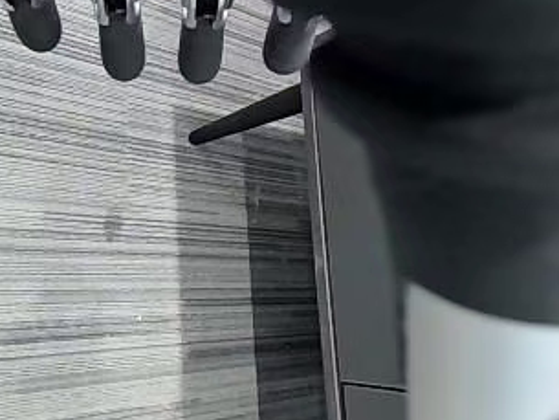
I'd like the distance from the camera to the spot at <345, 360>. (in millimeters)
623
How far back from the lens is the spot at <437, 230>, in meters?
0.081
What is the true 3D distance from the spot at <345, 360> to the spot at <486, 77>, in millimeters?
583
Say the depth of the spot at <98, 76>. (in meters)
0.712
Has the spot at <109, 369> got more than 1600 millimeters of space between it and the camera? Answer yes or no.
no
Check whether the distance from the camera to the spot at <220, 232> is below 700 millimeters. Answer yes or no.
no
